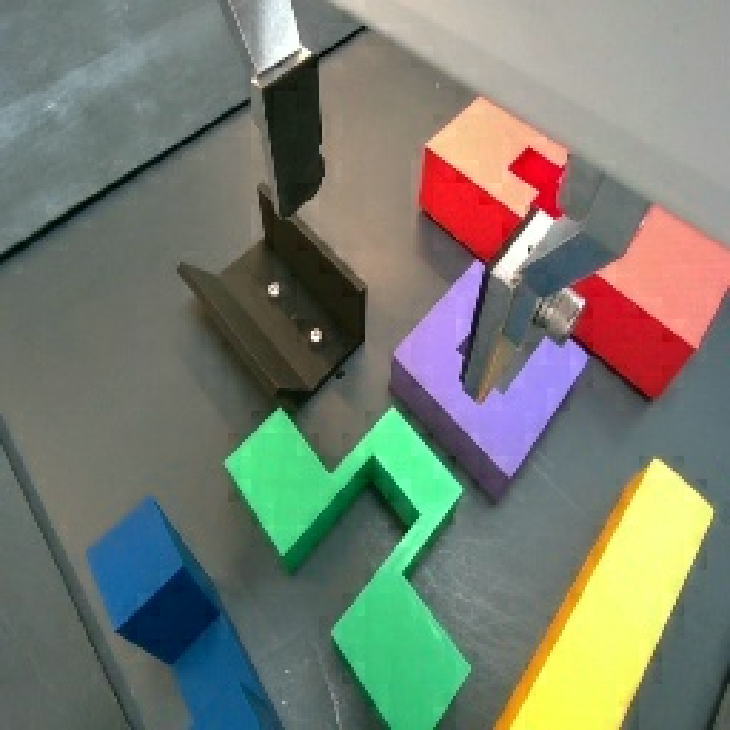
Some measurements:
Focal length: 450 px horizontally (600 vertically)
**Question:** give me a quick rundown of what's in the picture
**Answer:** Two gripper fingers over a dark grey surface with red, purple, green, yellow and blue blocks and a black bracket held by two screws.

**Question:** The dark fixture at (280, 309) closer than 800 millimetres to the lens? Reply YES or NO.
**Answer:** YES

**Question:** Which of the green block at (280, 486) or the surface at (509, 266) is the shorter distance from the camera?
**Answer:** surface at (509, 266)

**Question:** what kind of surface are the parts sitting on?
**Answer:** They're on a flat, dark grey surface with some light scratches.

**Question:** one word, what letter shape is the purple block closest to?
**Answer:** U

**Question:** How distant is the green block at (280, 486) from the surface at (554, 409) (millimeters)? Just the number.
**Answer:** 181

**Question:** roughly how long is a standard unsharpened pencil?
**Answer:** About 19 cm

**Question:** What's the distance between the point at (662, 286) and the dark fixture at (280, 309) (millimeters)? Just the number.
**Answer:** 280

